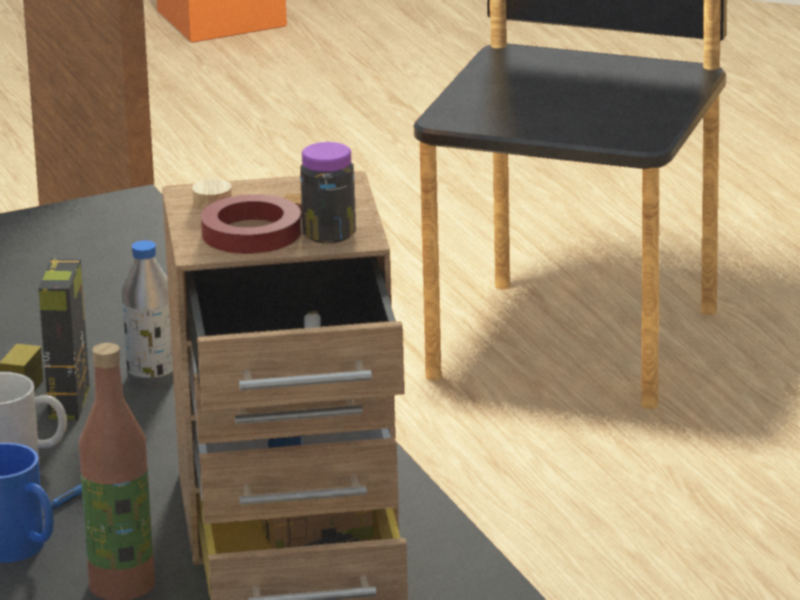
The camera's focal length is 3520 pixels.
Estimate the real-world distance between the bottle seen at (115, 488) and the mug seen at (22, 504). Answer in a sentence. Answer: Between the bottle seen at (115, 488) and the mug seen at (22, 504), the distance is 0.17 m.
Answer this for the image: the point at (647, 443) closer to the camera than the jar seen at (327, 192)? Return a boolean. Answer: False
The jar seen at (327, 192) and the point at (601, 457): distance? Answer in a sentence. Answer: The point at (601, 457) lies at a distance from the jar seen at (327, 192) of about 1.83 m.
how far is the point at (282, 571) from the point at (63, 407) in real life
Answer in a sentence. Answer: The point at (63, 407) and the point at (282, 571) are 0.60 m apart.
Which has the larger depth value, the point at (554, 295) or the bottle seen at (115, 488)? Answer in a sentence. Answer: Seen from the camera, of the point at (554, 295) and the bottle seen at (115, 488) the further one is the point at (554, 295).
